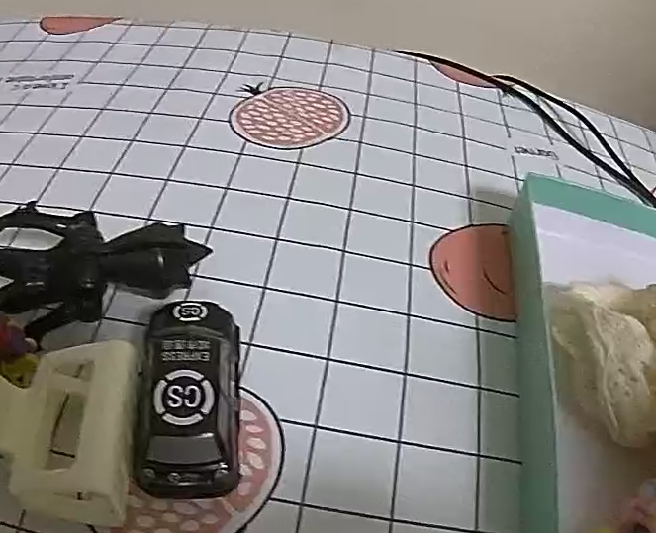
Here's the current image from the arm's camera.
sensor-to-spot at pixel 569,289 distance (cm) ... 24
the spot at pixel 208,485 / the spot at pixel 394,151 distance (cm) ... 21
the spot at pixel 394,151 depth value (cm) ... 32
